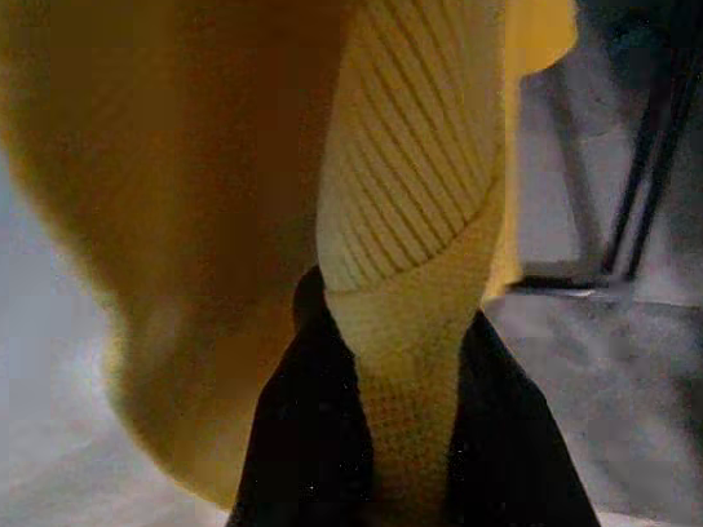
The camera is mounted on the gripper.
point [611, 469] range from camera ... 65.7 cm
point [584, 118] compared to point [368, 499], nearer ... point [368, 499]
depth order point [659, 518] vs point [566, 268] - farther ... point [566, 268]
